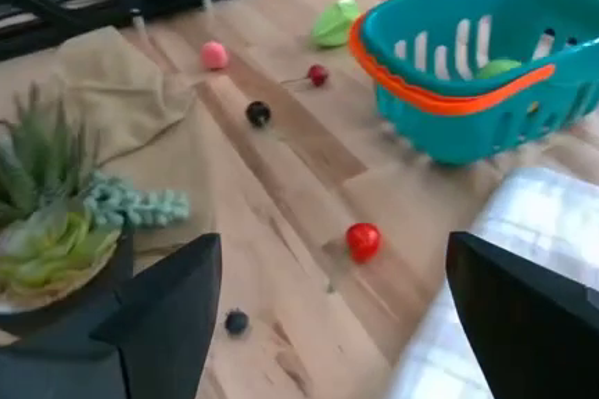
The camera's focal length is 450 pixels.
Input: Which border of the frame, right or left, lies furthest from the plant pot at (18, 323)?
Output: right
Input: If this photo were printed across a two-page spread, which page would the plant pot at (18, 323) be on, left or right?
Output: left
